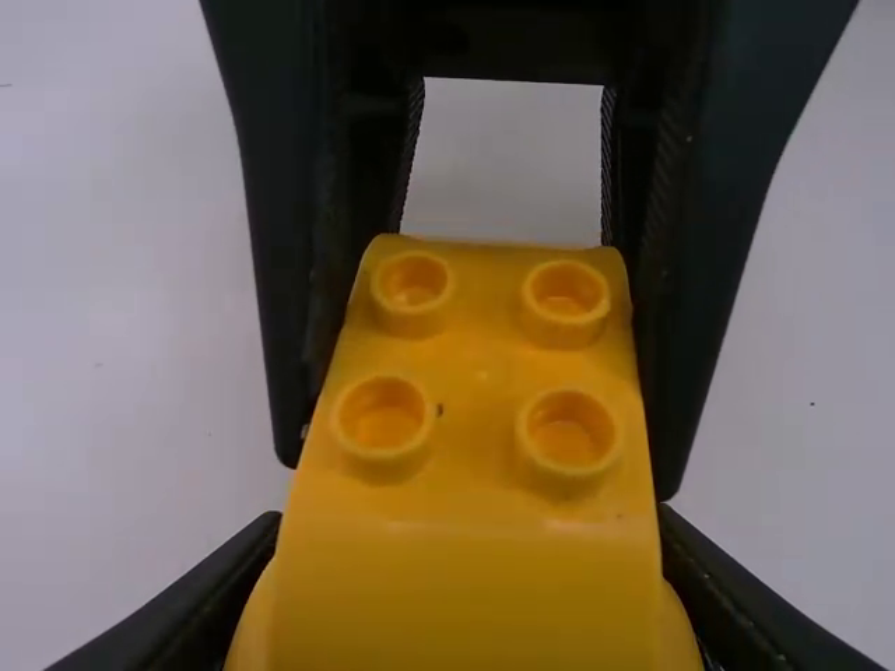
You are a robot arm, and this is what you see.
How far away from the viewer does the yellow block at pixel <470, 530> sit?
5.1 centimetres

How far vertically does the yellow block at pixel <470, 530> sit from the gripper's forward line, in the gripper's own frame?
up 3.4 centimetres

